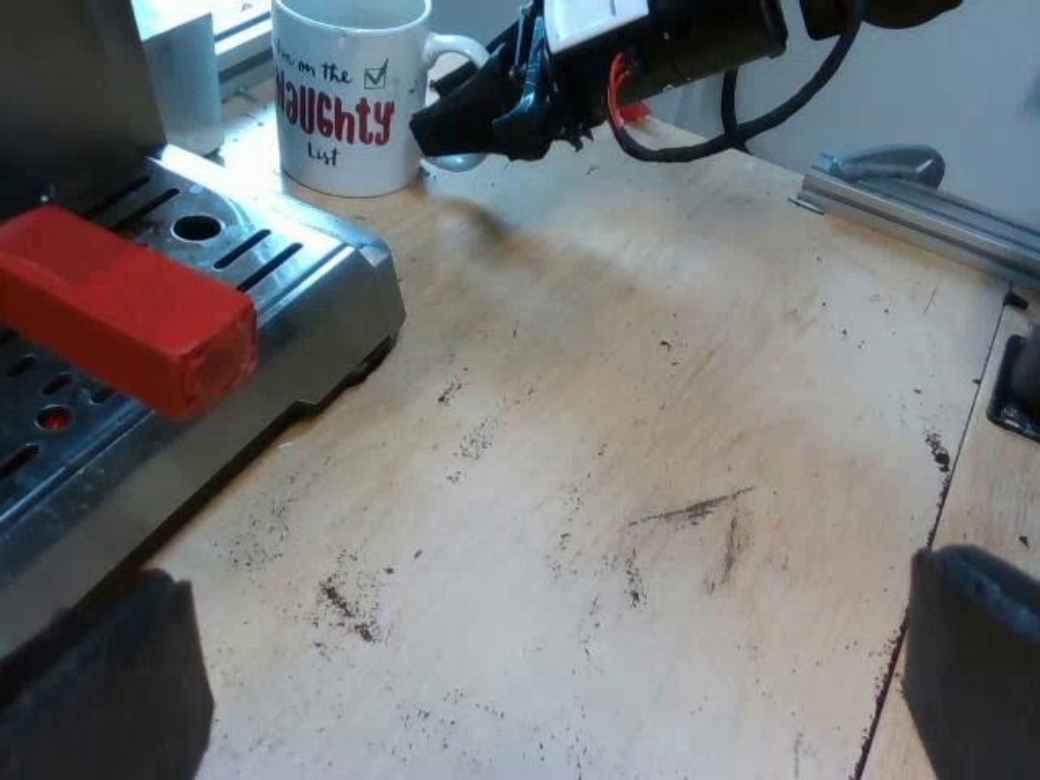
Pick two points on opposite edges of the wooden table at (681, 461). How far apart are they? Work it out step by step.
Real size ≈ 31.2 cm
Edge pixels: (257, 461), (951, 461)
Apparent size = 951 - 257 = 694 px
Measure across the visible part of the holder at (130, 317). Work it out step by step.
Real size ≈ 2.5 cm
Edge pixels: (90, 376), (149, 249)
Apparent size = sqrt((149 - 90)^2 + (376 - 249)^2) = 140 px
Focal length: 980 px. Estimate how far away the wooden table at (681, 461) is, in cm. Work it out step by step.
Distance = focal length * real size / apparent size = 980 * 31.2 / 694 = 44.1 cm
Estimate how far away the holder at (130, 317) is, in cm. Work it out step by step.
Distance = focal length * real size / apparent size = 980 * 2.5 / 140 = 17.5 cm
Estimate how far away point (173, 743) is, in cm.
11.2
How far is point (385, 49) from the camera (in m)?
0.490
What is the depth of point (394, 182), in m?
0.551
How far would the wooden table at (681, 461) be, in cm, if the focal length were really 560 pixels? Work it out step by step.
Distance = focal length * real size / apparent size = 560 * 31.2 / 694 = 25.2 cm
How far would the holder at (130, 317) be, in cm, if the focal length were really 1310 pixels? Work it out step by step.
Distance = focal length * real size / apparent size = 1310 * 2.5 / 140 = 23.4 cm
